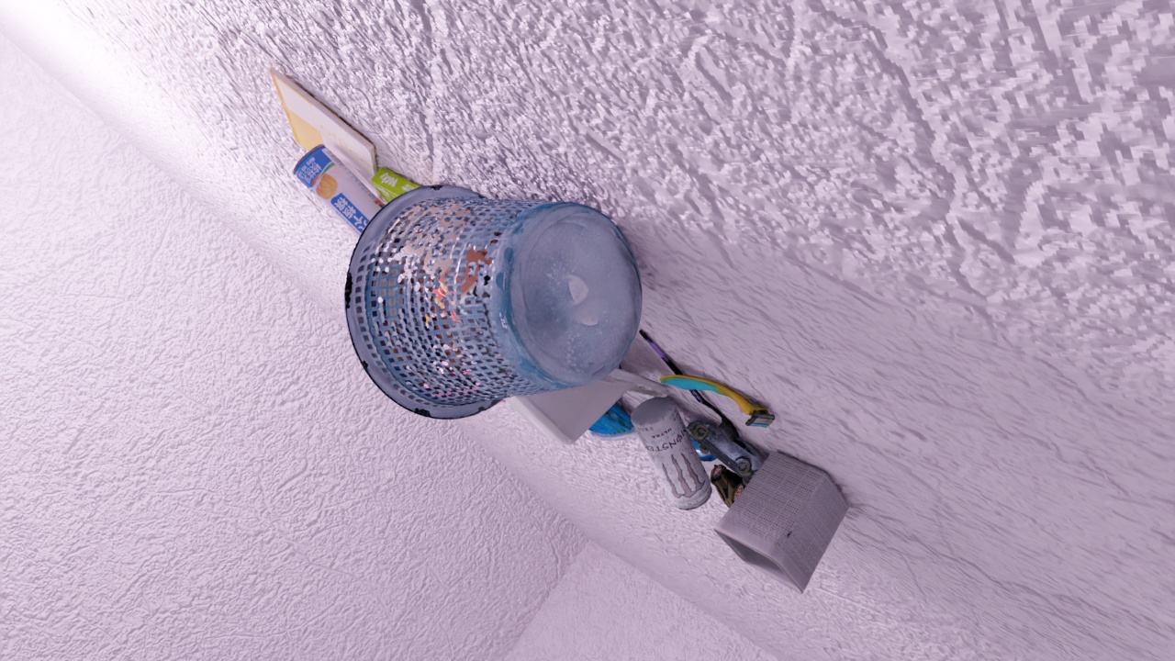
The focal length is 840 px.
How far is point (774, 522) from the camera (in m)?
0.874
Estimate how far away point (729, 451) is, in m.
0.979
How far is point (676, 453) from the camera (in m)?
1.029
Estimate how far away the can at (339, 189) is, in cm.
104.6
